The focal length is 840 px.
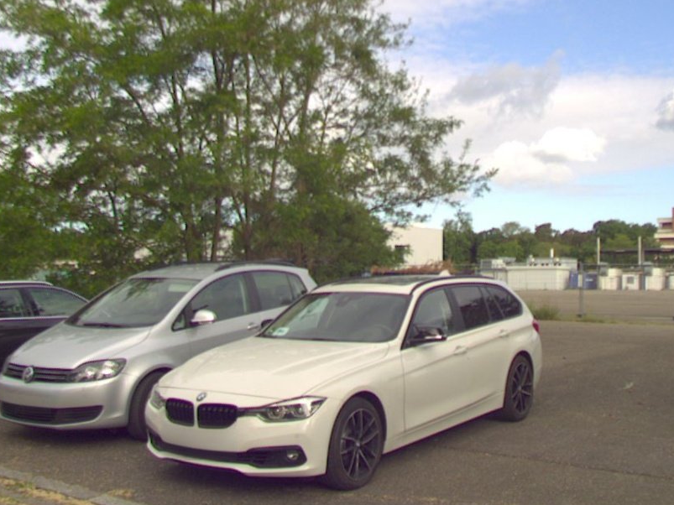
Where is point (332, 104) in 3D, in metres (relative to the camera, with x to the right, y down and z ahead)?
(-0.11, -3.96, 23.11)

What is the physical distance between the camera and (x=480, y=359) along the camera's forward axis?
7444mm

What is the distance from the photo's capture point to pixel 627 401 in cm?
894

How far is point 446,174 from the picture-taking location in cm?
2039

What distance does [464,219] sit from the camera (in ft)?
63.4

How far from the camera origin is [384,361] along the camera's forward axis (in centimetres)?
628

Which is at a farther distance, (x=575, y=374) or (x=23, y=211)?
(x=23, y=211)

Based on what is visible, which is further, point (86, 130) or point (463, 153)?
point (463, 153)

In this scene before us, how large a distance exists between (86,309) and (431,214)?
1038 centimetres

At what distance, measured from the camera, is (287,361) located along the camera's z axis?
6.00 metres

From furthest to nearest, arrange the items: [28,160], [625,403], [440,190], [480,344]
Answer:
[440,190] > [28,160] > [625,403] > [480,344]

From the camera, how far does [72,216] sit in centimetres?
1550

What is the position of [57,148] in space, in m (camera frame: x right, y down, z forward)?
(-5.30, -1.93, 15.95)

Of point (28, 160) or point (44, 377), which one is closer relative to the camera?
point (44, 377)

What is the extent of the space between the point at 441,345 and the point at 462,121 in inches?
566

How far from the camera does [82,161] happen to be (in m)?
15.7

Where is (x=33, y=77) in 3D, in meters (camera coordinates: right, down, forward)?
(-5.63, -3.16, 15.62)

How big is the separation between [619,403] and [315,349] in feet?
13.2

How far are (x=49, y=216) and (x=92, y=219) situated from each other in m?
0.76

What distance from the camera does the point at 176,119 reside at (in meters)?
15.3

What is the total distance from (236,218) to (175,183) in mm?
4697

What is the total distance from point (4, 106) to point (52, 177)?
8.91 ft

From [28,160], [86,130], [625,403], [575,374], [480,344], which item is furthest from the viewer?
[28,160]
